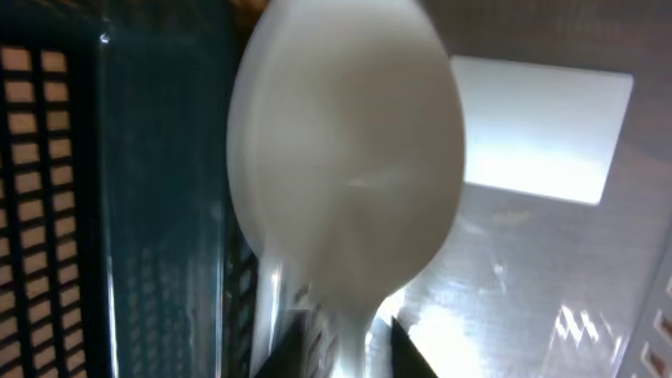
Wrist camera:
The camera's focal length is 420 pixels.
Camera distance of the spot at pixel [503, 48]?
(1) 5.7 inches (2) 3.6 inches
=> 1
How far from the camera would you say the spot at pixel [407, 361] is?
(1) 1.3 inches (2) 2.7 inches
=> 2
For the log: distance between the spot at pixel [63, 359] and the spot at pixel [485, 315]?
(1) 10.8 inches (2) 7.6 inches
=> 2
Of the spot at pixel [0, 7] and the spot at pixel [635, 372], which one is farther from the camera?
(1) the spot at pixel [635, 372] (2) the spot at pixel [0, 7]
=> 1
